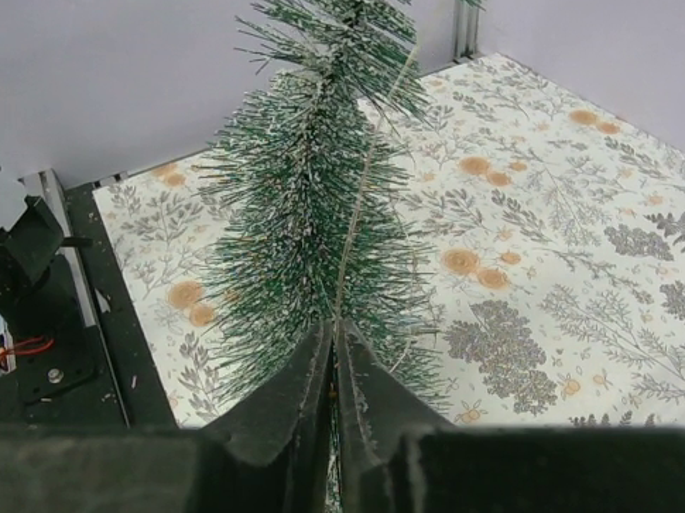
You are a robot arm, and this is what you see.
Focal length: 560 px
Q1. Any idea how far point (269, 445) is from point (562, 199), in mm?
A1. 673 millimeters

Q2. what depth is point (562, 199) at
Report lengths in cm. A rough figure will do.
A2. 67 centimeters

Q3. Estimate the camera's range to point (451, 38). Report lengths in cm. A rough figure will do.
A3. 100 centimeters

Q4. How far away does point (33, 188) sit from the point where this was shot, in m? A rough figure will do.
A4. 0.76 meters

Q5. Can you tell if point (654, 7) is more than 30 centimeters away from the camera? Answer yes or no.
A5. yes

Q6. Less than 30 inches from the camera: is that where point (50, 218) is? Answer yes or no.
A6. yes

